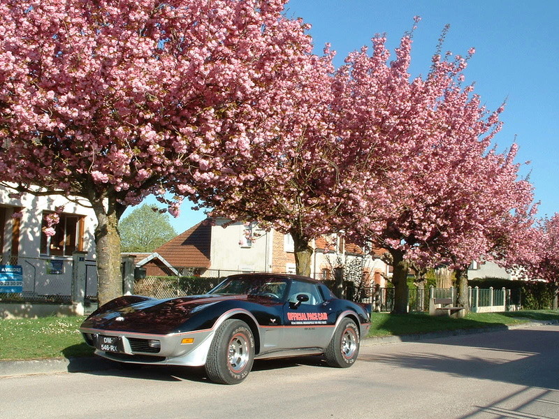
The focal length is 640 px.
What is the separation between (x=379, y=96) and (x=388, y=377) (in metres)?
8.48

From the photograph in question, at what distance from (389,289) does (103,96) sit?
2091 centimetres

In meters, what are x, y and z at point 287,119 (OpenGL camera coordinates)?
(0.17, 1.96, -13.77)

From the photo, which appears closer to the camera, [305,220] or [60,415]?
[60,415]

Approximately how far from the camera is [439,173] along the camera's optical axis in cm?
1991

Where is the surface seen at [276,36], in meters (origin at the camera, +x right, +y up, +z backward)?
(-0.06, 3.36, -12.38)

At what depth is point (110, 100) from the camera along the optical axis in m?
10.8

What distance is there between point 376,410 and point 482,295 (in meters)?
35.6

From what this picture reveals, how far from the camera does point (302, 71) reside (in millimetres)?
12875

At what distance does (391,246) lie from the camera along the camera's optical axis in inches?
831

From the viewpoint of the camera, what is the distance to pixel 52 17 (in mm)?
10672

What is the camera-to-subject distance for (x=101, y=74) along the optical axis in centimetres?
1062

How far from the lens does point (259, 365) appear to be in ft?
34.0

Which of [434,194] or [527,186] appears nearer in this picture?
[434,194]

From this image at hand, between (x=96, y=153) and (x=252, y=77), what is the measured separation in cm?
308

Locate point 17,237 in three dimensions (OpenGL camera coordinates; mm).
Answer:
(-8632, -908, -20969)

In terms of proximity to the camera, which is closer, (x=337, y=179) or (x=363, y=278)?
(x=337, y=179)

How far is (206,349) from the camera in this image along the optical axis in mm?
7727

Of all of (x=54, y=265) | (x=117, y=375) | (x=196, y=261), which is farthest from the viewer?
(x=196, y=261)

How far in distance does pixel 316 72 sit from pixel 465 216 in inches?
342

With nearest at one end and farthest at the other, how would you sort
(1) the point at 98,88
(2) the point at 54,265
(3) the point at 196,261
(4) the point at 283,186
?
(1) the point at 98,88 < (4) the point at 283,186 < (2) the point at 54,265 < (3) the point at 196,261

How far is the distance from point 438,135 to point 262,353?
36.5 feet

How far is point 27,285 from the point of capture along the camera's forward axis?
706 inches
